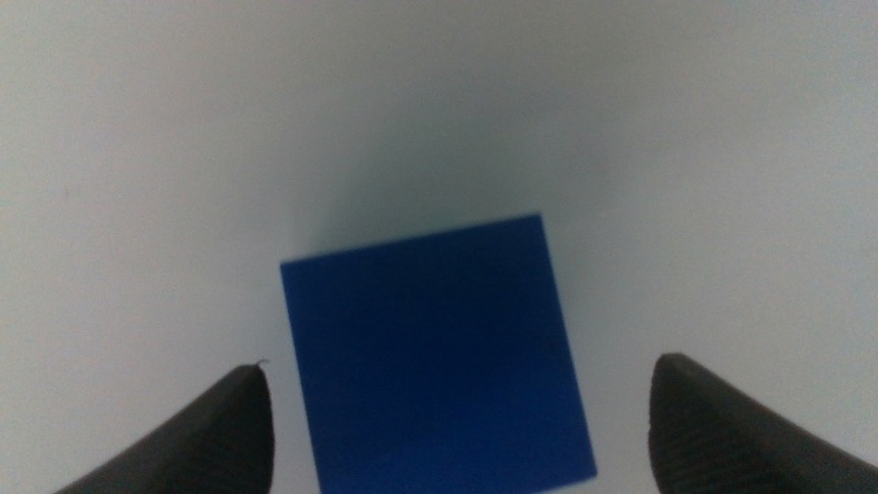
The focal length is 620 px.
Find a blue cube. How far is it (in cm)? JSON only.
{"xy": [443, 405], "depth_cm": 13.9}
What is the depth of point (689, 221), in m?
0.17
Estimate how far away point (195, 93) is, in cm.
16.4
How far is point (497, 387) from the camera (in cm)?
14.2
